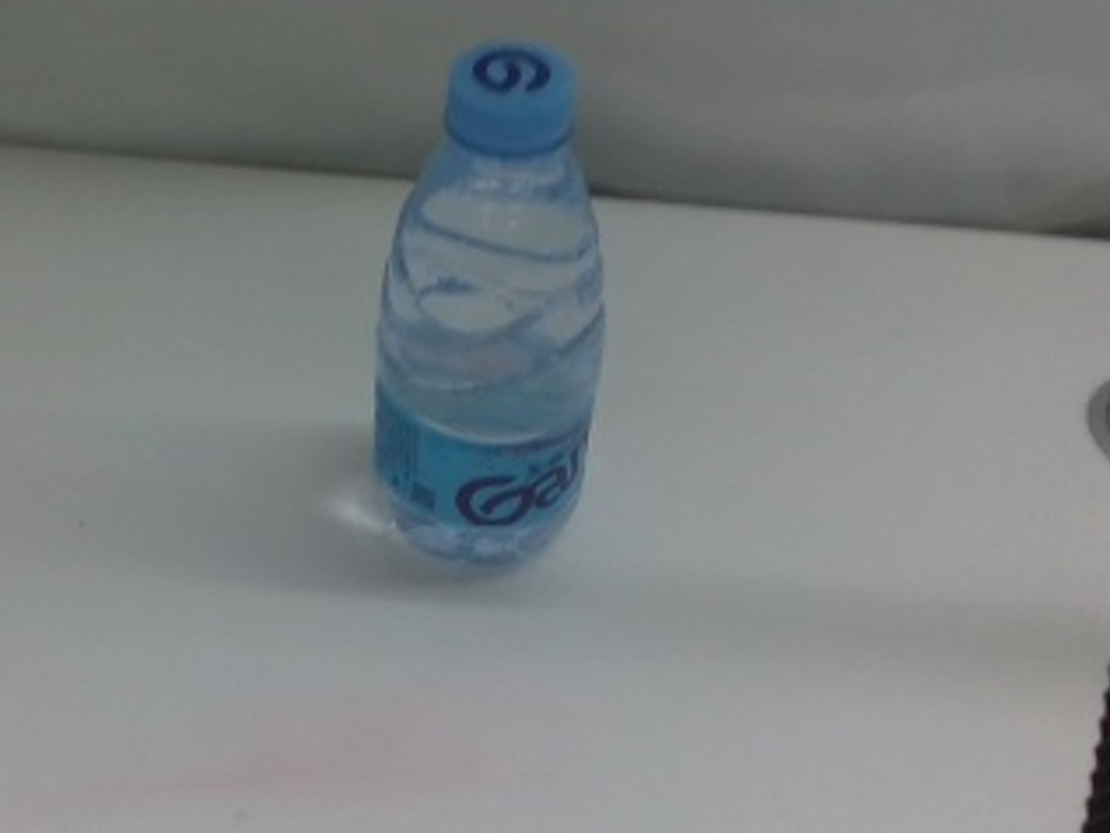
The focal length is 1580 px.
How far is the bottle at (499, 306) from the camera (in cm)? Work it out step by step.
Physical span ~ 6.1 cm
Endpoints: (382, 295), (601, 317)
Span in the image = sqrt((601 - 382)**2 + (317 - 295)**2) = 220 px
Depth = focal length * physical span / span in the image = 1580 * 6.1 / 220 = 43.8 cm
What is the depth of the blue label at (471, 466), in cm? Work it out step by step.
Physical span ~ 6.2 cm
Endpoints: (376, 453), (580, 481)
Span in the image = sqrt((580 - 376)**2 + (481 - 453)**2) = 206 px
Depth = focal length * physical span / span in the image = 1580 * 6.2 / 206 = 47.6 cm
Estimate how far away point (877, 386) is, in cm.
54.5
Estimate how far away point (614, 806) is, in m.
0.428
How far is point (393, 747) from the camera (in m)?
0.438
